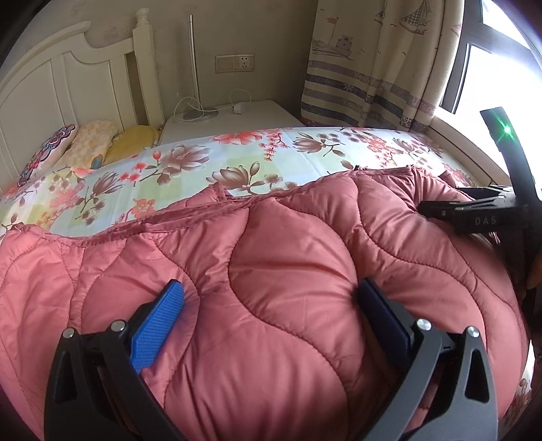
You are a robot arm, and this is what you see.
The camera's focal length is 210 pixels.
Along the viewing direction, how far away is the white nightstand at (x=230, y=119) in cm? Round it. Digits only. 72
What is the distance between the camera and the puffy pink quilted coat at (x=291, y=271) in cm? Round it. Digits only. 11
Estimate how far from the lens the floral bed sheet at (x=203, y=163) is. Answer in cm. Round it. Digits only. 25
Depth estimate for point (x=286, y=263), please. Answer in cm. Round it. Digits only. 11
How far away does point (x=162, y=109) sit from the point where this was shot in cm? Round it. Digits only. 76
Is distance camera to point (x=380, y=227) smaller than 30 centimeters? yes
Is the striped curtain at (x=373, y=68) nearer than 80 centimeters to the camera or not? yes
